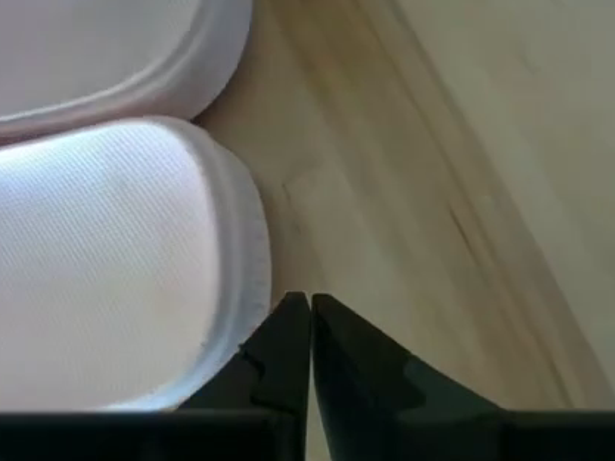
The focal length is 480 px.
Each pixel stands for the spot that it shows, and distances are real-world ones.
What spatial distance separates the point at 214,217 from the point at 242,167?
20 mm

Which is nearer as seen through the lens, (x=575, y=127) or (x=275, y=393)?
(x=275, y=393)

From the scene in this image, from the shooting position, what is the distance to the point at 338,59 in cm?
13.5

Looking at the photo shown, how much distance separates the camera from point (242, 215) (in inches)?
4.75

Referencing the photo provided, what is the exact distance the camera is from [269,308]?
12.5 centimetres

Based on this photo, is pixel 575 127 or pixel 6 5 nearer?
pixel 575 127

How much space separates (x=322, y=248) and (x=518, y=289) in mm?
46

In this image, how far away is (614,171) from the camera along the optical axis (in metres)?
0.11

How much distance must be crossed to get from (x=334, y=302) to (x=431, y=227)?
0.04 metres

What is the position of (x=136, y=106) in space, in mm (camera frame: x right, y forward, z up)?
(-48, 130, 35)

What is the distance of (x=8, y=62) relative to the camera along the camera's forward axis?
0.15 m

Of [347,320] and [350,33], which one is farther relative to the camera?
[350,33]

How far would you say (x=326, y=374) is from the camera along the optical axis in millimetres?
86

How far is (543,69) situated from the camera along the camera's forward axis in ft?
0.40

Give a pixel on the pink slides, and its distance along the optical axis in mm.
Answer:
(25, 255), 132 mm

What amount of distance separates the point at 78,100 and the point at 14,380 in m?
0.08

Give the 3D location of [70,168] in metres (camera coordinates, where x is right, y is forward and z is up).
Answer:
(-0.068, 0.130, 0.018)

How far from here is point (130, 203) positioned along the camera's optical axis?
12.4cm
